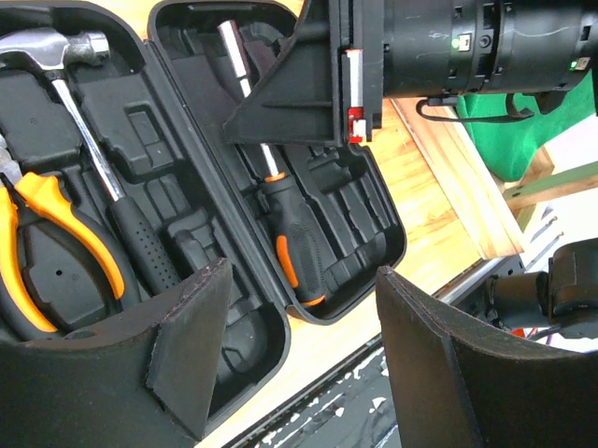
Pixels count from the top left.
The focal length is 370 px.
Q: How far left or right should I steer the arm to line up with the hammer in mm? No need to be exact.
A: left 148
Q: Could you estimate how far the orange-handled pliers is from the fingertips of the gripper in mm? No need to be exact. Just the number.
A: 142
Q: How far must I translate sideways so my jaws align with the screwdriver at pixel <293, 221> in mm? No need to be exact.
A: left 9
